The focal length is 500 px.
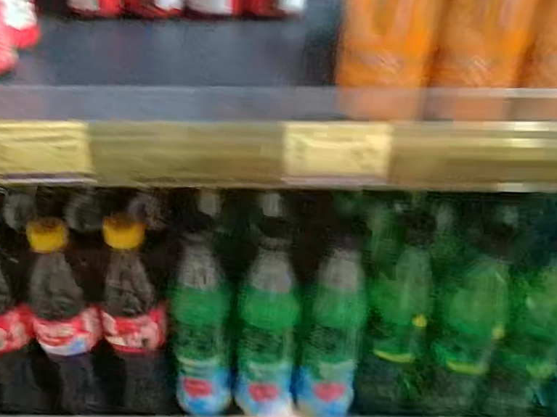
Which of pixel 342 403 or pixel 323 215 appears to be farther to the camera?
pixel 342 403

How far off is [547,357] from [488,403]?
0.074 metres

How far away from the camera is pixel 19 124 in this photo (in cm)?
30.2

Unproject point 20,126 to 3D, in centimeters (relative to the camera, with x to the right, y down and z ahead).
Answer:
(-16.5, -5.2, 30.2)

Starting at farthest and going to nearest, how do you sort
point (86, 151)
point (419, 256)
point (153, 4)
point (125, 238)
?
point (153, 4) → point (419, 256) → point (125, 238) → point (86, 151)

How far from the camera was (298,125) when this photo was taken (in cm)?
31.5

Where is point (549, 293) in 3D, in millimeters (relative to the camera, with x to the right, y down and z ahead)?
(240, 75, 470)

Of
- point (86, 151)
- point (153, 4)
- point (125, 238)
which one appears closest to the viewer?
point (86, 151)

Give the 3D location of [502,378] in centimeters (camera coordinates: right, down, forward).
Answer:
(21.4, 16.4, 50.8)

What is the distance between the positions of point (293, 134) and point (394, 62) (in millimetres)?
76

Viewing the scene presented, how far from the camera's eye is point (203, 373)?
1.591ft

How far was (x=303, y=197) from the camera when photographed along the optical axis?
0.431m

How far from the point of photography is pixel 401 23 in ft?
0.971

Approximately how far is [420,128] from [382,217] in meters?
0.128

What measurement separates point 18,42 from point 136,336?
0.281 metres

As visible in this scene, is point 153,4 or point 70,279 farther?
point 153,4

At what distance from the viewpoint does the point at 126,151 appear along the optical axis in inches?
12.54

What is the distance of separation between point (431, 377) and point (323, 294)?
0.156 m

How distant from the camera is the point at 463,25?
12.07 inches

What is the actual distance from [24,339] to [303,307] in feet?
0.853

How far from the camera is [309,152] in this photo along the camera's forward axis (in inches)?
12.59

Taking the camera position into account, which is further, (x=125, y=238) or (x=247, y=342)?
(x=247, y=342)

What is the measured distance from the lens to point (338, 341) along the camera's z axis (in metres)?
0.469
